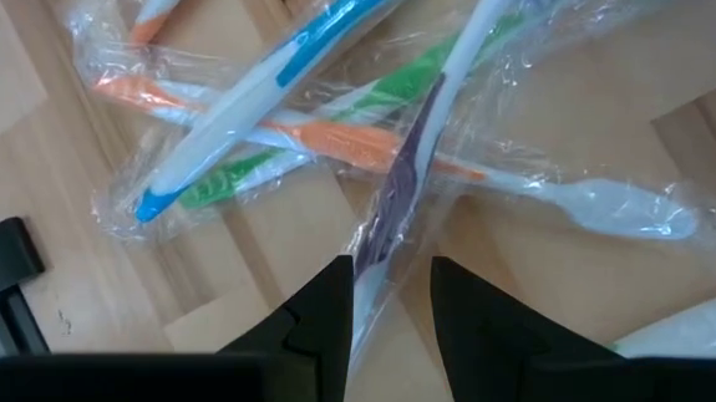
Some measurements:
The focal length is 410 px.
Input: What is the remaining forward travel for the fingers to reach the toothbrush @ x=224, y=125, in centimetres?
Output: Roughly 3cm.
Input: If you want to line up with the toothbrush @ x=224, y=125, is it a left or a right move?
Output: For the toothbrush @ x=224, y=125, it's left.
